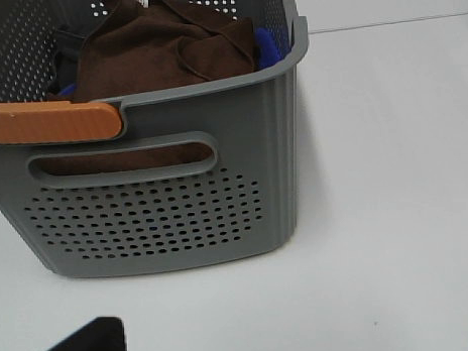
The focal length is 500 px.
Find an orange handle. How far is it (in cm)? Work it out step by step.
Location: (48, 121)
Edges: (48, 101), (50, 142)
Apparent span = √((50 − 48)² + (142 − 101)²) = 41 px
Physical span ≈ 2.4 cm
Distance from the camera = focal length × physical span / apparent span = 500 × 2.4 / 41 = 29.3 cm
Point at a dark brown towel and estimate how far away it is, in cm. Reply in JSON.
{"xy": [164, 49], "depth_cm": 49.9}
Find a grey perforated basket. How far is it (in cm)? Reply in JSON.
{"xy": [168, 217], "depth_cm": 37.8}
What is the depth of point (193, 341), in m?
0.396
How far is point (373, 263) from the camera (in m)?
0.439
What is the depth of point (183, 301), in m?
0.420
